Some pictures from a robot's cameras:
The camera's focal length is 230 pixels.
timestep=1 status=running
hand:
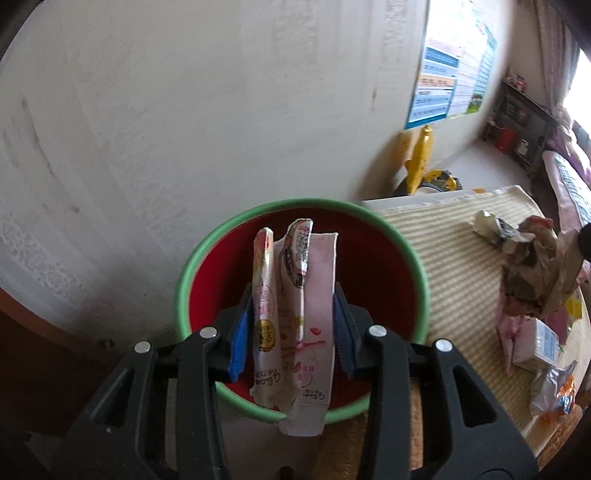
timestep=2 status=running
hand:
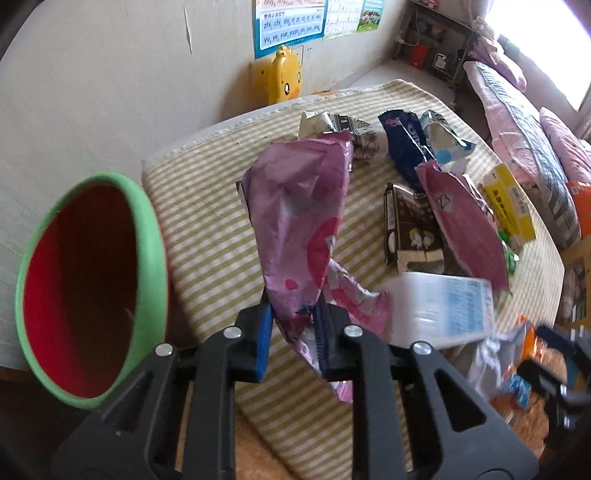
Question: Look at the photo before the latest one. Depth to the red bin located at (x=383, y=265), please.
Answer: ~25 cm

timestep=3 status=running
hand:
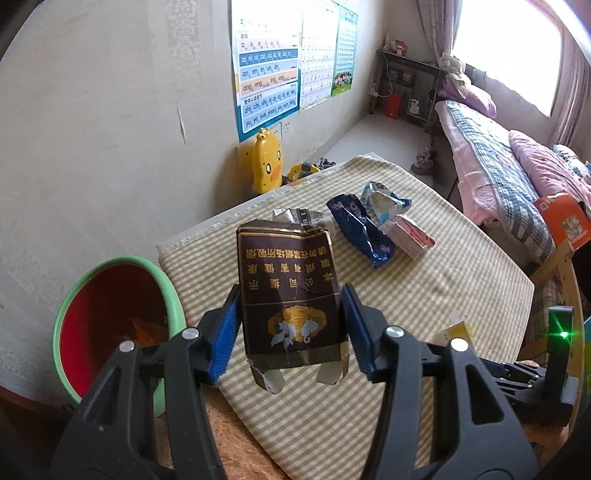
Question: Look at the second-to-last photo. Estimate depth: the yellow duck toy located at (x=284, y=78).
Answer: ~50 cm

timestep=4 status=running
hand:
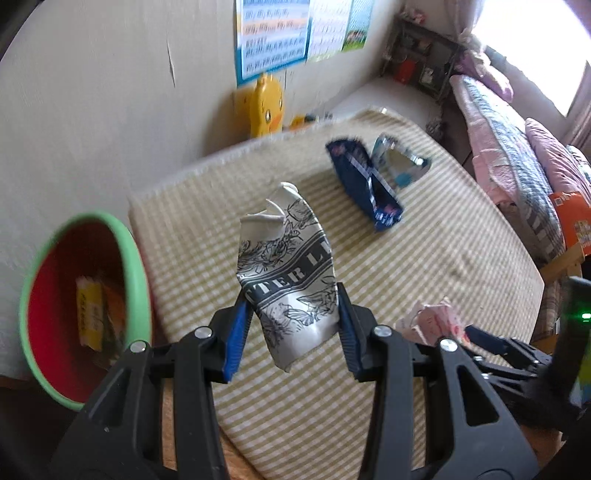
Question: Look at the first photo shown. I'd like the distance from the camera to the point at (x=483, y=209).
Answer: ~31 cm

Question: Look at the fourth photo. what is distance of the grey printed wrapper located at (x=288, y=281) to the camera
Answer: ~10 cm

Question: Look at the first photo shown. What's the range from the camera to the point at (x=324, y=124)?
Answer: ~40 cm

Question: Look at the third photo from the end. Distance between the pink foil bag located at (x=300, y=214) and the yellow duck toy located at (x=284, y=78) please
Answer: ~57 cm

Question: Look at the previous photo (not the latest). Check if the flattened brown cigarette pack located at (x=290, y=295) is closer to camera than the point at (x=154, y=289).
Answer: yes

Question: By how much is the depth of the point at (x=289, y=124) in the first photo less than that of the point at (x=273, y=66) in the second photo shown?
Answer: 11 cm

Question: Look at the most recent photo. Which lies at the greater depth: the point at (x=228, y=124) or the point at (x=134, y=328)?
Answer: the point at (x=228, y=124)

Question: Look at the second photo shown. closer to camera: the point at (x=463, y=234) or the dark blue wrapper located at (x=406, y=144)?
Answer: the point at (x=463, y=234)

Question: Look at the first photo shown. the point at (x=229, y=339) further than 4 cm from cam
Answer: yes

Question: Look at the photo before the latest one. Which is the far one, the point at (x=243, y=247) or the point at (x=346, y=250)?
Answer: the point at (x=346, y=250)

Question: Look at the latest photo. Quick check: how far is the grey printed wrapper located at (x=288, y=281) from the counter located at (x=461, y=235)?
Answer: ~30 cm

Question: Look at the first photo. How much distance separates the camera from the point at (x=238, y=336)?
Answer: ~8 cm

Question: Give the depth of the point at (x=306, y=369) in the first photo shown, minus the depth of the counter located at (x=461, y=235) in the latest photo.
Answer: -18 cm

